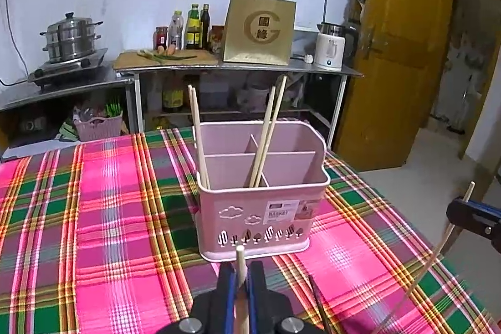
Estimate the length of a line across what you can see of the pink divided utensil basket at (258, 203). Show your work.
True size ≈ 13.7 cm
Opposite edges: (198, 192), (324, 190)
Size in pixels = sqrt((324 - 198)^2 + (192 - 190)^2) = 126 px
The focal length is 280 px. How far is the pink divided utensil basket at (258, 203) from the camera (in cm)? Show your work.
Depth = focal length * true size / size in pixels = 280 * 13.7 / 126 = 30.4 cm
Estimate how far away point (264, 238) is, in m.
0.340
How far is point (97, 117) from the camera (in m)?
1.052
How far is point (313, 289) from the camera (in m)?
0.313
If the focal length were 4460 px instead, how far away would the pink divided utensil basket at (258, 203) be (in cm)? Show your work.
Depth = focal length * true size / size in pixels = 4460 * 13.7 / 126 = 484.9 cm
